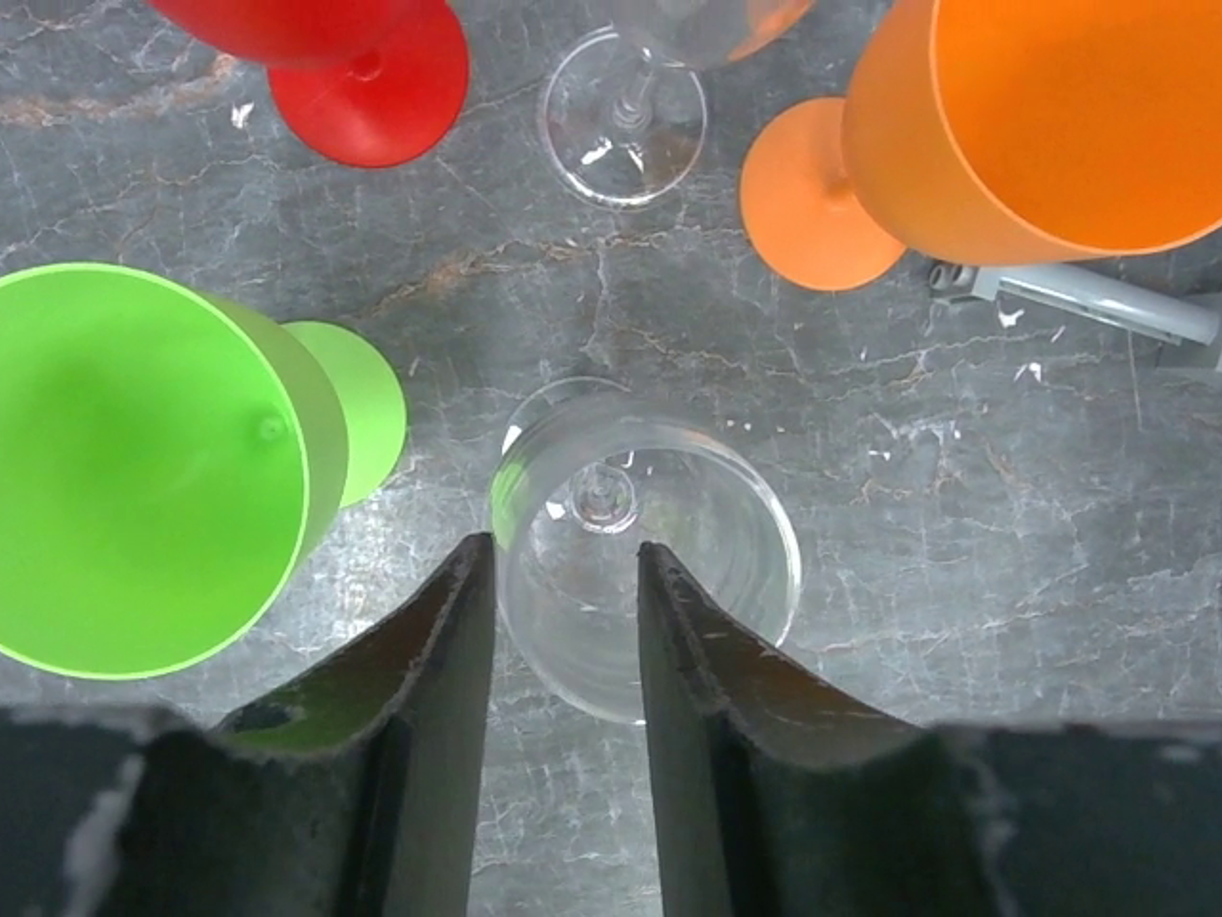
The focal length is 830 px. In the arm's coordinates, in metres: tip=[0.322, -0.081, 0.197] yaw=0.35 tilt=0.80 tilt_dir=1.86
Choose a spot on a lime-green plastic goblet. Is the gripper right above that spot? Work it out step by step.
Lime-green plastic goblet: at (102, 469)
Spot straight below the gripper: (545, 468)
Gap right in the image ≈ -0.118 m
Gap up in the image ≈ 0.011 m
Image right, in the arm's axes = (cos(yaw), sin(yaw)) = (cos(0.35), sin(0.35)) = (0.939, 0.343)
Image up, in the arm's axes = (-sin(yaw), cos(yaw)) = (-0.343, 0.939)
Move = gap right · image right + gap up · image up = -0.118 · (0.939, 0.343) + 0.011 · (-0.343, 0.939) = (-0.115, -0.030) m
Goal = tip + move = (0.322, -0.081) + (-0.115, -0.030) = (0.207, -0.111) m
Distance to move = √((-0.115)² + (-0.030)²) = 0.119 m
Lined up (within 0.02 m)? 0.119 ≥ 0.02, so no
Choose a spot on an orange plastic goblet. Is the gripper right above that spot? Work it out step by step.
Orange plastic goblet: at (1095, 125)
Spot straight below the gripper: (545, 468)
Gap right in the image ≈ 0.141 m
Gap up in the image ≈ 0.100 m
Image right, in the arm's axes = (cos(yaw), sin(yaw)) = (cos(0.35), sin(0.35)) = (0.939, 0.343)
Image up, in the arm's axes = (-sin(yaw), cos(yaw)) = (-0.343, 0.939)
Move = gap right · image right + gap up · image up = 0.141 · (0.939, 0.343) + 0.100 · (-0.343, 0.939) = (0.098, 0.142) m
Goal = tip + move = (0.322, -0.081) + (0.098, 0.142) = (0.420, 0.061) m
Distance to move = √(0.098² + 0.142²) = 0.173 m
Lined up (within 0.02 m)? 0.173 ≥ 0.02, so no
